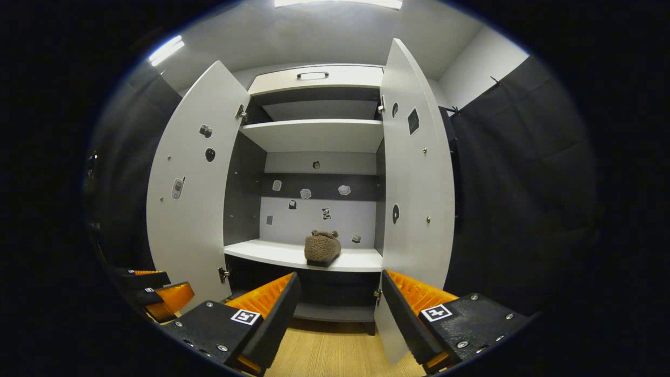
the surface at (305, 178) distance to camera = 75.7 cm.
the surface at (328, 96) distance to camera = 53.5 cm.
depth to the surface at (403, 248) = 25.9 cm.
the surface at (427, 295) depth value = 8.3 cm.
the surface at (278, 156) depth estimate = 77.6 cm.
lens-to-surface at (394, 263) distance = 29.0 cm.
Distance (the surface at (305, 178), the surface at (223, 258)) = 50.4 cm.
